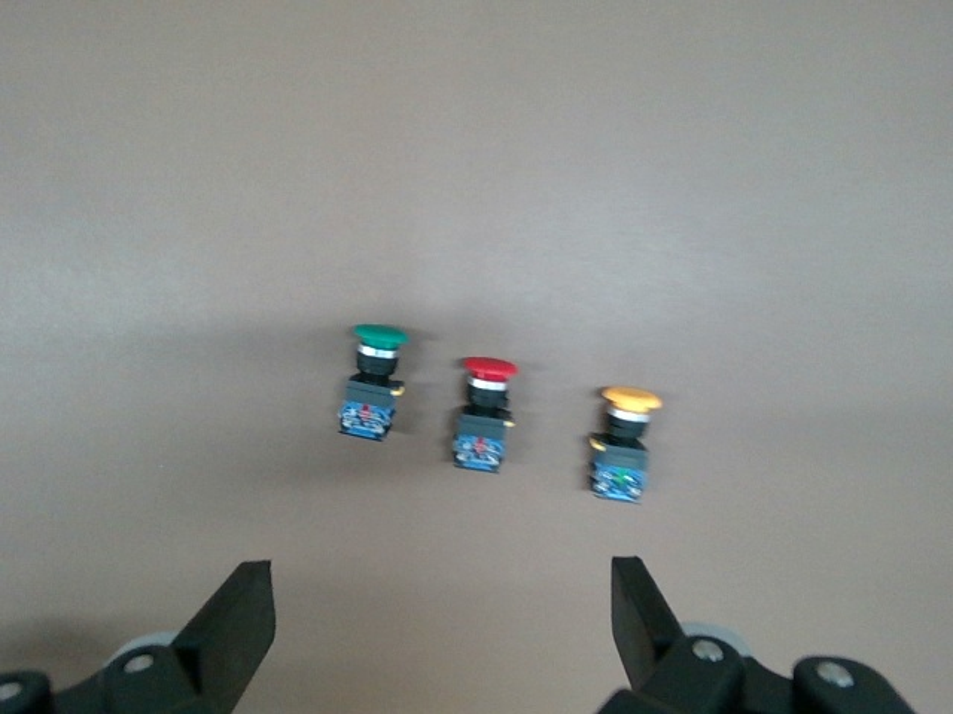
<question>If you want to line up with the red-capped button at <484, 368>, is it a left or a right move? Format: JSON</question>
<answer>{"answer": "right"}</answer>
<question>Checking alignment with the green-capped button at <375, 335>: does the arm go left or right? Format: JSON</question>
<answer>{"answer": "left"}</answer>
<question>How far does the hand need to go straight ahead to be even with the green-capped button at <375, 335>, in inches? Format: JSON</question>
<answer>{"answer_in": 9}</answer>
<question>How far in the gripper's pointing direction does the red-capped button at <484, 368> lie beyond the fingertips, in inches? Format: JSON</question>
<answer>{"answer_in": 9}</answer>
